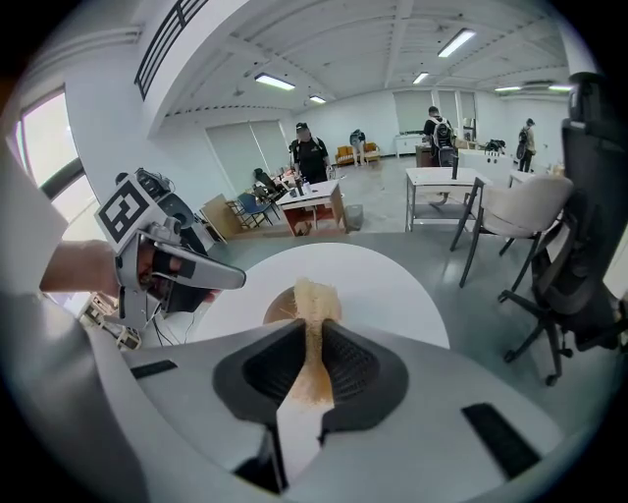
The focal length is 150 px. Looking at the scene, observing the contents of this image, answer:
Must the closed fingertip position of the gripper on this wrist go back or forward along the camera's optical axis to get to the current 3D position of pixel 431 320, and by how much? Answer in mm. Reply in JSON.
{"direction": "forward", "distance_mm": 60}

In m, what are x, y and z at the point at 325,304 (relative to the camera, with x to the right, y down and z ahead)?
(0.008, 0.042, 0.107)

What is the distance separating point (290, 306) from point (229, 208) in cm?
335.6

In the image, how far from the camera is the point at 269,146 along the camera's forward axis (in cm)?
420.5

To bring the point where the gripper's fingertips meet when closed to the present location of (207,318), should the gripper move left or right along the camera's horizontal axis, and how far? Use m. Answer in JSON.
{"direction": "left", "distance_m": 0.270}

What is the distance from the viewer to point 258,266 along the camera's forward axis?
413mm

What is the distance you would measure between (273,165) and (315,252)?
5.118 meters

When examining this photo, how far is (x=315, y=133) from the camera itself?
4859 mm

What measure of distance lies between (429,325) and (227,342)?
0.237m

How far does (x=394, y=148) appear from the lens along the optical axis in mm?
4469

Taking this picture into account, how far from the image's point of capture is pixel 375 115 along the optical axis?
386.9cm

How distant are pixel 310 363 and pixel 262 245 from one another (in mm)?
2012

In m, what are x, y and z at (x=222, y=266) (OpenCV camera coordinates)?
(-0.105, 0.021, 0.150)

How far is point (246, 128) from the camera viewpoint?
3.286 metres

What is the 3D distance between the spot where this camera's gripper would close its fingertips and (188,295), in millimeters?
168

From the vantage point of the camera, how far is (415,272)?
36.93 inches

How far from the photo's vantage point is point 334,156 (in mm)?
5370

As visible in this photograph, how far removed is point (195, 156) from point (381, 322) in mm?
3739

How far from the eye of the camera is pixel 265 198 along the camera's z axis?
3.549m

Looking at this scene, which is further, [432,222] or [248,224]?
[248,224]

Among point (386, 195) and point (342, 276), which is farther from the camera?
point (386, 195)

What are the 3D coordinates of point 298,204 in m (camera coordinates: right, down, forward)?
(-0.165, -0.437, 1.448)

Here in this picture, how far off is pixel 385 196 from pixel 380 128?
3818 millimetres

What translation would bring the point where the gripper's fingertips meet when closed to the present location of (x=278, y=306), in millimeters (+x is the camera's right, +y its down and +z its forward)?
(-53, 41, 121)

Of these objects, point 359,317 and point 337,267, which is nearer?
point 359,317

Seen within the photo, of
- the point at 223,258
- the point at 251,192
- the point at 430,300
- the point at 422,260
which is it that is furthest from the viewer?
the point at 251,192

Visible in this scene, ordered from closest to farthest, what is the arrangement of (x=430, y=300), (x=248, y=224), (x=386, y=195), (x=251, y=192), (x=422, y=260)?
(x=430, y=300), (x=422, y=260), (x=386, y=195), (x=248, y=224), (x=251, y=192)
